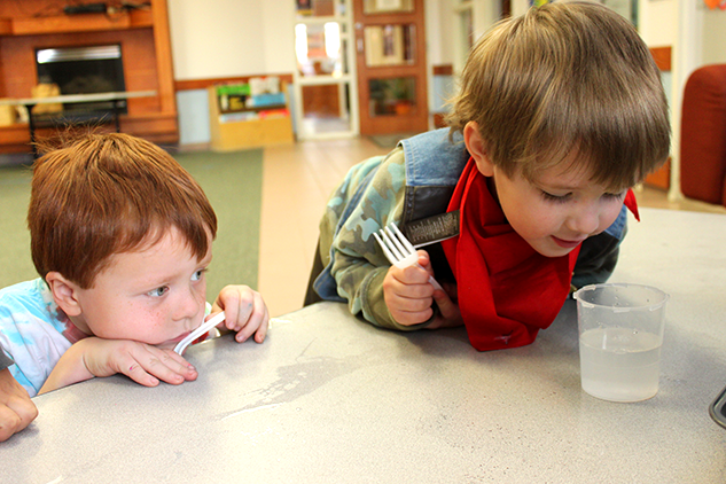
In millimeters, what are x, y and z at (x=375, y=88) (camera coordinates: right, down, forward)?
(150, -1825, 7404)

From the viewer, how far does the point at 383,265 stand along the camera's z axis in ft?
3.03

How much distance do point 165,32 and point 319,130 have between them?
2.12m

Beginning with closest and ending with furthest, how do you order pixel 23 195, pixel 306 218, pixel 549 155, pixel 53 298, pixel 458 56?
1. pixel 549 155
2. pixel 53 298
3. pixel 306 218
4. pixel 23 195
5. pixel 458 56

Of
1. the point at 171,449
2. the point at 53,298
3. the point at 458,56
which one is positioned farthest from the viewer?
the point at 458,56

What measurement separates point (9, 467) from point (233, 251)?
2.02m

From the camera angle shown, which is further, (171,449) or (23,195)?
(23,195)

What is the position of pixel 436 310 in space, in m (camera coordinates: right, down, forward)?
(0.10, 0.09, 0.82)

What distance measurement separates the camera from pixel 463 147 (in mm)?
871

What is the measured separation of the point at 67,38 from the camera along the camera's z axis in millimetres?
6269

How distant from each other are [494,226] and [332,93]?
22.8ft

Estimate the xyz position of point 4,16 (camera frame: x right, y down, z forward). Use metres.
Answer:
(-3.51, -2.20, 6.06)

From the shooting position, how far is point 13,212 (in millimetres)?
3322

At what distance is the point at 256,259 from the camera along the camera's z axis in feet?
7.85

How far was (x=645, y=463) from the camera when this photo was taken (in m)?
0.49

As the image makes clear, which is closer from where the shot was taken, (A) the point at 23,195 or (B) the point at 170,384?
(B) the point at 170,384

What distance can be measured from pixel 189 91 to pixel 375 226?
6.30 meters

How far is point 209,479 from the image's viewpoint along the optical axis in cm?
49

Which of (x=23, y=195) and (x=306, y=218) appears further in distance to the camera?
(x=23, y=195)

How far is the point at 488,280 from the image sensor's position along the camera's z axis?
0.76 m

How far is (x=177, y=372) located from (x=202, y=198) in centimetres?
22

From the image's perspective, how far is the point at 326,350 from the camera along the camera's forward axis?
733 millimetres

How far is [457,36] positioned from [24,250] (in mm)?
5711
